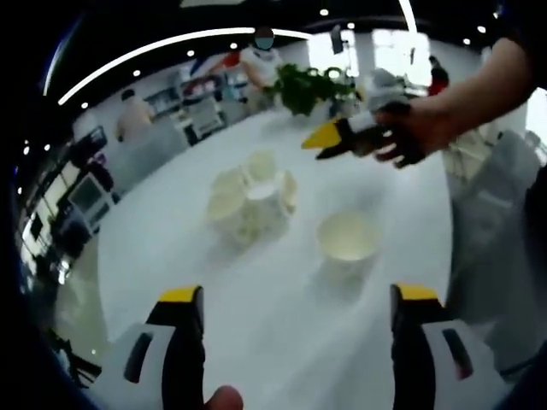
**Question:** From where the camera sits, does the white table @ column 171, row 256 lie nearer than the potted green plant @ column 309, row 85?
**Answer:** yes

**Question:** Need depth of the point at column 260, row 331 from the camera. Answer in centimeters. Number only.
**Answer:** 20

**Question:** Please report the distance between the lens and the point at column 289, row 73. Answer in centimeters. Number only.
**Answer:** 64

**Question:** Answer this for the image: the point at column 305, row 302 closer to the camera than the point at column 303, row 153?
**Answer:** yes

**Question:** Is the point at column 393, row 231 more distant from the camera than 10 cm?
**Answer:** yes

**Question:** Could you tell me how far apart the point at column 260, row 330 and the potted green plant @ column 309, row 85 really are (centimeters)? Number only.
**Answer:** 78

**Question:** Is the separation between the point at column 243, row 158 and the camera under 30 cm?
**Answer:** no

